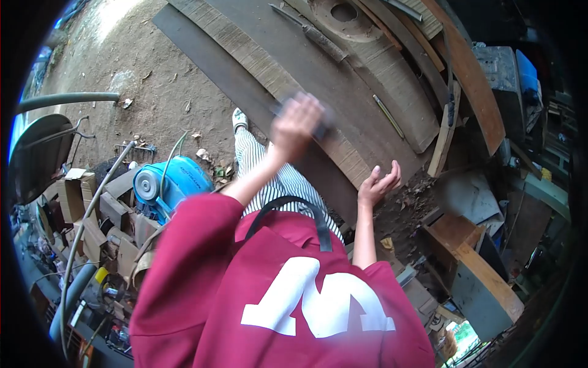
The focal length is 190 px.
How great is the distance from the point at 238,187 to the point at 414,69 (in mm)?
510

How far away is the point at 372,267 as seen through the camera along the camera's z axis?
1.112 ft

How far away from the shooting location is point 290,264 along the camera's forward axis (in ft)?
0.724

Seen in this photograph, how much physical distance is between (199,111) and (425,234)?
232.0 centimetres

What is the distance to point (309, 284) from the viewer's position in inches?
8.46

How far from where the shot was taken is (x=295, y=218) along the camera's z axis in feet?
1.381

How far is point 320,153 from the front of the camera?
0.419 metres

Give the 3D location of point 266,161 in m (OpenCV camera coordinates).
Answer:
(-0.054, -0.044, 0.347)

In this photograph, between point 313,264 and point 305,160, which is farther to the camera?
point 305,160

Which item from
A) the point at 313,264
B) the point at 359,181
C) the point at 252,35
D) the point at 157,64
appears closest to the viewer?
the point at 313,264

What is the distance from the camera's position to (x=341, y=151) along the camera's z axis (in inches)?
16.31

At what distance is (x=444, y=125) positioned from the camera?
40.3cm

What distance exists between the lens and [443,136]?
0.412 meters

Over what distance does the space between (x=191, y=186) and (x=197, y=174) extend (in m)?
0.176

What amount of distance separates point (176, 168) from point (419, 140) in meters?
1.070

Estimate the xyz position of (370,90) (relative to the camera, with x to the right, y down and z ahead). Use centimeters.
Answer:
(18.1, -22.7, 38.7)

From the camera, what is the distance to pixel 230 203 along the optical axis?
280mm

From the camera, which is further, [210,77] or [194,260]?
[210,77]

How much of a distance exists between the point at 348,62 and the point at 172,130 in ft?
3.831

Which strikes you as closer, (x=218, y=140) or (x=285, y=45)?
(x=285, y=45)

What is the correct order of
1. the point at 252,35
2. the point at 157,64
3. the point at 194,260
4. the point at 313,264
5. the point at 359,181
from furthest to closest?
1. the point at 157,64
2. the point at 359,181
3. the point at 252,35
4. the point at 313,264
5. the point at 194,260

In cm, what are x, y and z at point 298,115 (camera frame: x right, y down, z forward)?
(0.4, -13.1, 34.1)

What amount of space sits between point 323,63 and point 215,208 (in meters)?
0.365
